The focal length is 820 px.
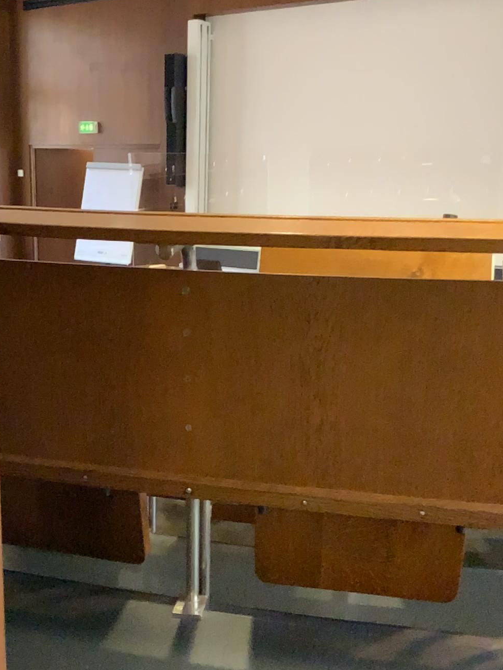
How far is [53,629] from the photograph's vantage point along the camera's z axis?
4.97 feet

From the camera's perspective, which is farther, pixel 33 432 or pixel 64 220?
pixel 33 432

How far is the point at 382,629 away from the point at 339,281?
699 mm

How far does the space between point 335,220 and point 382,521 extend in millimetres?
622

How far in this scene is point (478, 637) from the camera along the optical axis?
1597 mm

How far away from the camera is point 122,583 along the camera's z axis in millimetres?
2107

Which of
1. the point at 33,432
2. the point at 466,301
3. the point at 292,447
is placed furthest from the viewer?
the point at 33,432

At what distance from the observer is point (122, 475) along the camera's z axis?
5.29 ft

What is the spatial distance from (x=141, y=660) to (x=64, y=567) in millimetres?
616

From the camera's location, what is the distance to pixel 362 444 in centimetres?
150

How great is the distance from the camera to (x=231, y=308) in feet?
4.83

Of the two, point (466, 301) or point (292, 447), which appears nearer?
point (466, 301)

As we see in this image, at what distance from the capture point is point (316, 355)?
147 centimetres

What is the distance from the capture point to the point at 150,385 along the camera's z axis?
1546mm

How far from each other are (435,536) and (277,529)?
312 millimetres

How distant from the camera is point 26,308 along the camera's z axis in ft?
5.11

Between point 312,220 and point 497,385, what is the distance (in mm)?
436

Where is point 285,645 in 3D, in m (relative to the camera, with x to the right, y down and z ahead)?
(0.06, 0.58, 1.51)

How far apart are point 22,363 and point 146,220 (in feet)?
1.39

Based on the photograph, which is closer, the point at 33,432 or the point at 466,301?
the point at 466,301

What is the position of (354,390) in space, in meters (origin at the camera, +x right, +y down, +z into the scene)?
(0.18, 0.10, 1.47)

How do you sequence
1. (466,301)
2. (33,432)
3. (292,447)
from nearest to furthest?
(466,301)
(292,447)
(33,432)

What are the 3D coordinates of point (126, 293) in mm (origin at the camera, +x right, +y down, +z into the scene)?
(-229, -76, 1506)
